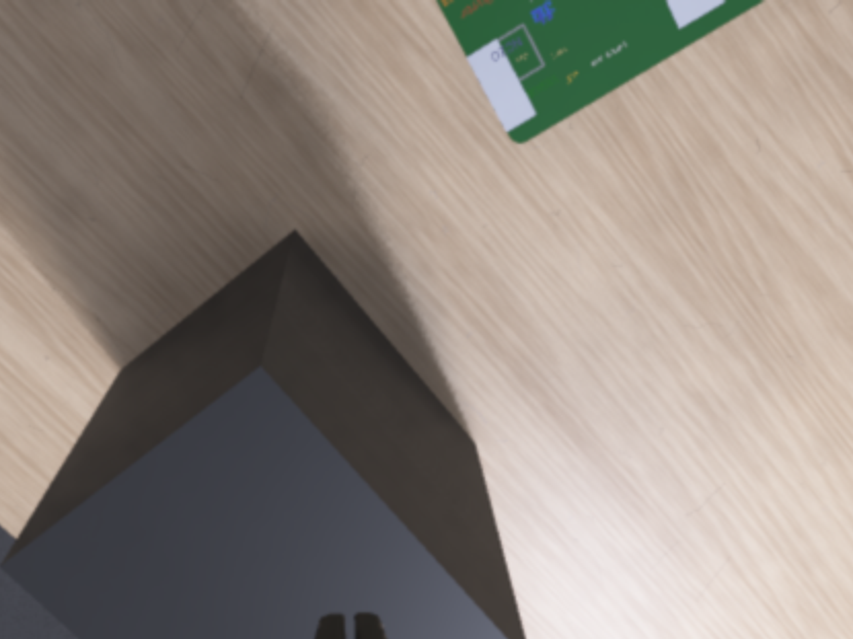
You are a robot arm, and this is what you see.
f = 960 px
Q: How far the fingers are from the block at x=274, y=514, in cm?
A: From the fingertips, the distance to the block at x=274, y=514 comes to 6.3cm.
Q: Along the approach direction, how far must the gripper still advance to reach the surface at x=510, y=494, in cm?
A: Looking down the gripper's axis, the fingertips are behind the surface at x=510, y=494 by 15.5cm.
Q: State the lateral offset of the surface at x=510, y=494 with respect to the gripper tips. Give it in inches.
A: Relative to the jaws, the side-to-side position of the surface at x=510, y=494 is 2.0in to the right.
